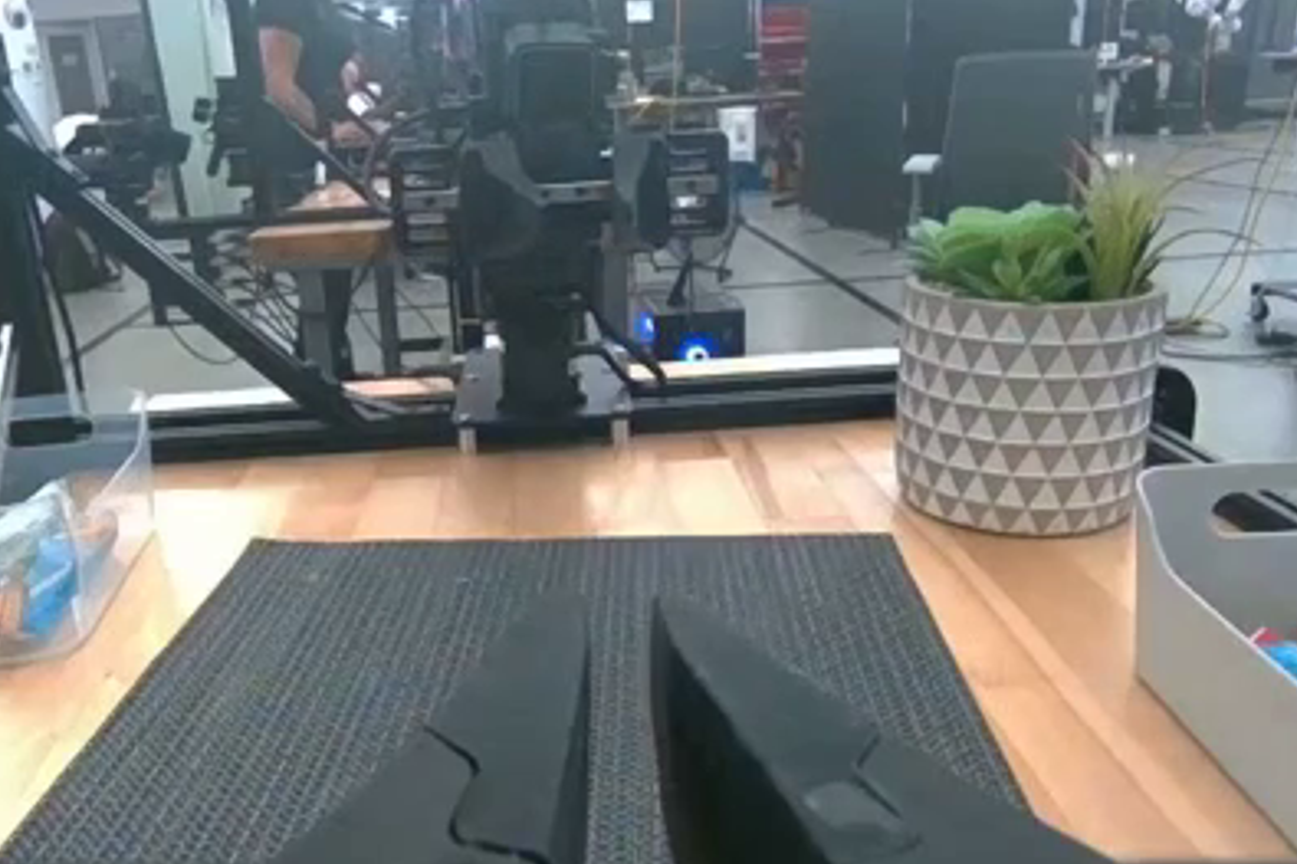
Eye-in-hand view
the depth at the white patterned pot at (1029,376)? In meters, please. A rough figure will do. Around 0.53 m.
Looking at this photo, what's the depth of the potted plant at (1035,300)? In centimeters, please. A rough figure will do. Around 54 cm.
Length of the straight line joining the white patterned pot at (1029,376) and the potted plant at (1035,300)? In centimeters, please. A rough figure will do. Around 4 cm.
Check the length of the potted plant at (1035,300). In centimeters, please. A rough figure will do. Around 17 cm.
